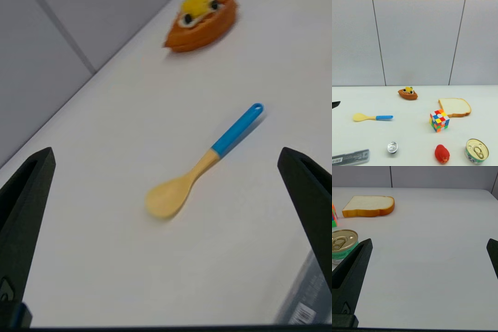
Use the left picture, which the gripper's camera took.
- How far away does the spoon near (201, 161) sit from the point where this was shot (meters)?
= 0.358
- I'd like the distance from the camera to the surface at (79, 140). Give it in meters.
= 0.443
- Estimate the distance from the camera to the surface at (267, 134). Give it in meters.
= 0.357
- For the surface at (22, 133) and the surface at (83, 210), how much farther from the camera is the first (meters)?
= 0.073
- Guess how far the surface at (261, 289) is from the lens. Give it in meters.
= 0.291
